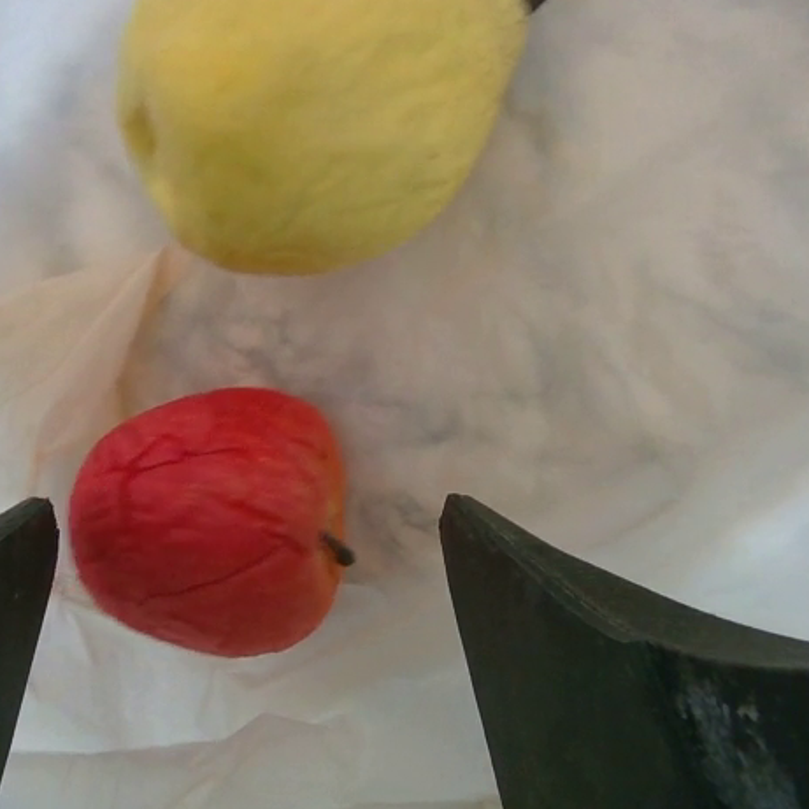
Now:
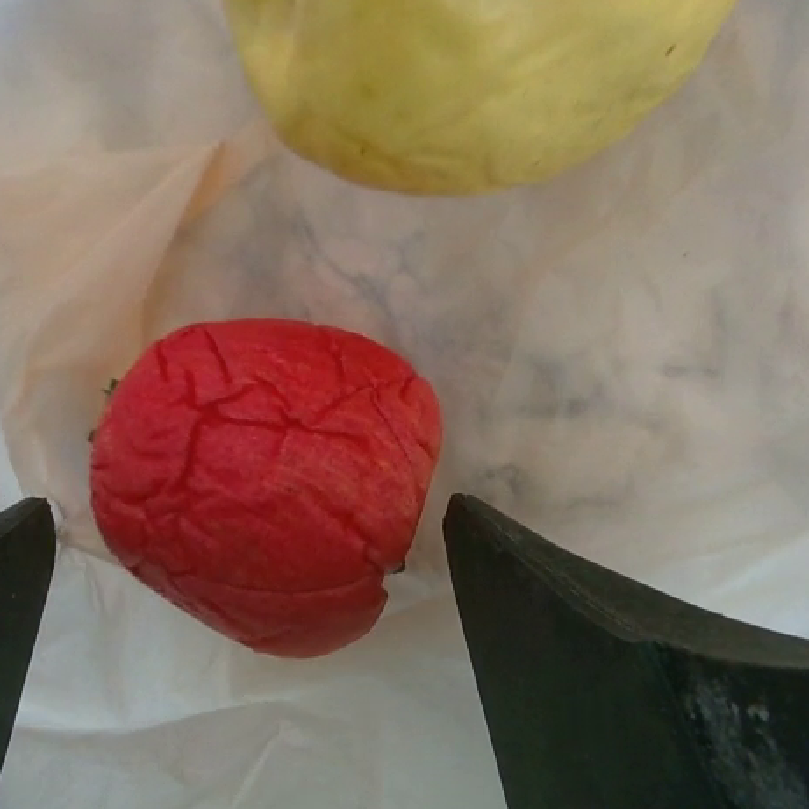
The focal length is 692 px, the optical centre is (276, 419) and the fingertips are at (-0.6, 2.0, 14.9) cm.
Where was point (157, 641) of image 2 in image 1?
[148, 680]
